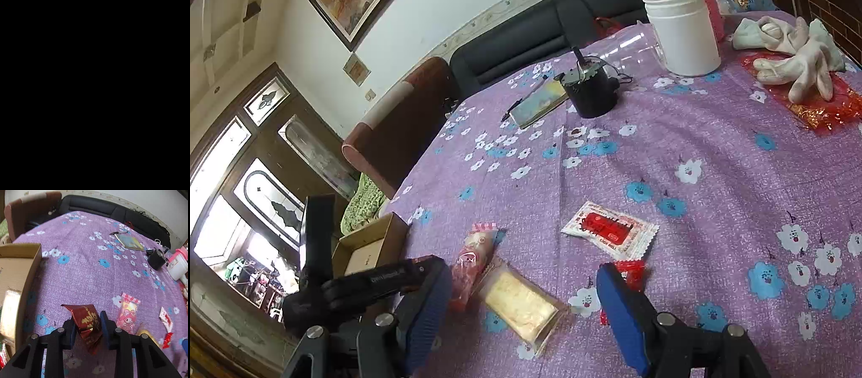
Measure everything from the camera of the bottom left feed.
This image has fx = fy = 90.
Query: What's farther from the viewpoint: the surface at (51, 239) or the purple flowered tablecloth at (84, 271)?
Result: The surface at (51, 239)
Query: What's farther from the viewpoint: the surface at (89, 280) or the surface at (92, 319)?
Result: The surface at (89, 280)
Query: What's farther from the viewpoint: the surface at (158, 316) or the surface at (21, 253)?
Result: The surface at (158, 316)
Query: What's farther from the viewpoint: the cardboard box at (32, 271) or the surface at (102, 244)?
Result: The surface at (102, 244)
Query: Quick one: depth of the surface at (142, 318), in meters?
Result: ~0.146 meters
